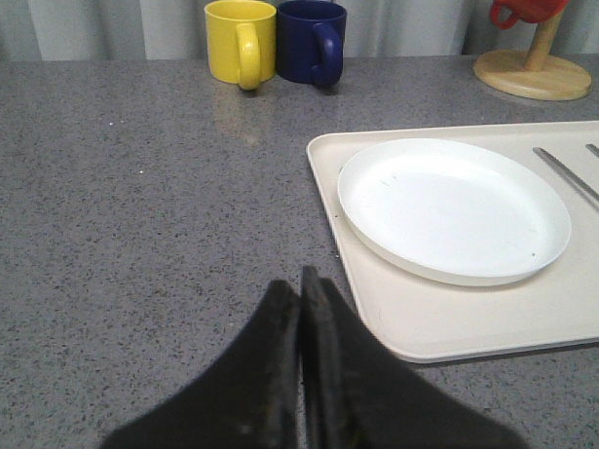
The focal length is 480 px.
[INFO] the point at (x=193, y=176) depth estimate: 43.9 centimetres.
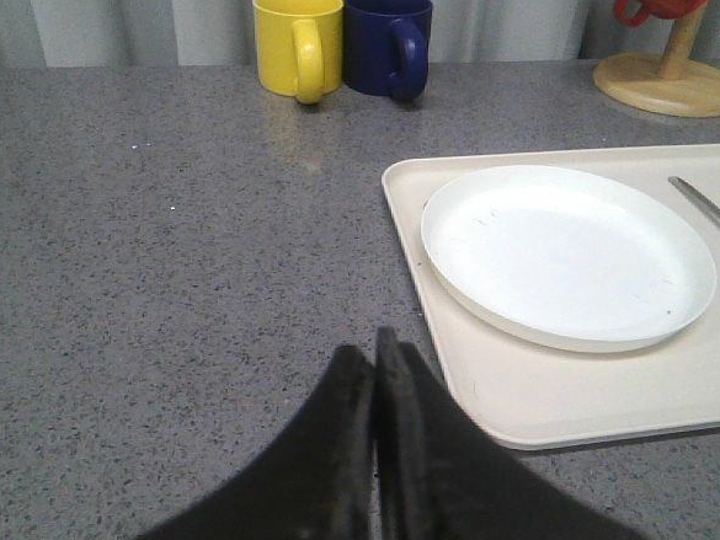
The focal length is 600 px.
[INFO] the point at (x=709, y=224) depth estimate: 44.2 centimetres.
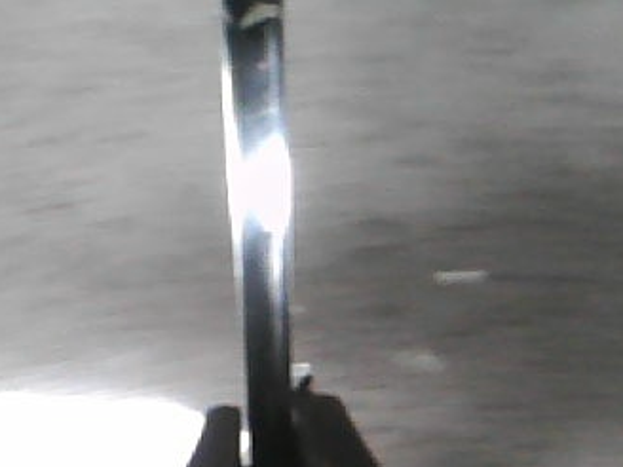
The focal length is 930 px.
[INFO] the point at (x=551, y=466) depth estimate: 21.3 centimetres.
